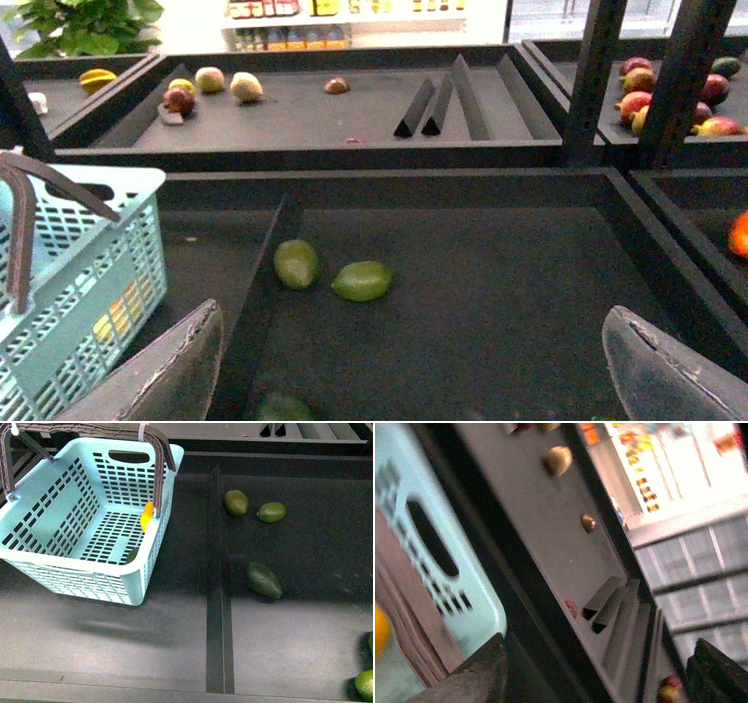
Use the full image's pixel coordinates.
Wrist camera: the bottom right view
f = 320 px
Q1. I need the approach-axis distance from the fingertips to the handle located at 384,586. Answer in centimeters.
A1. 6 cm

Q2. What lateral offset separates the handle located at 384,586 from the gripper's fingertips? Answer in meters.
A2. left by 0.11 m

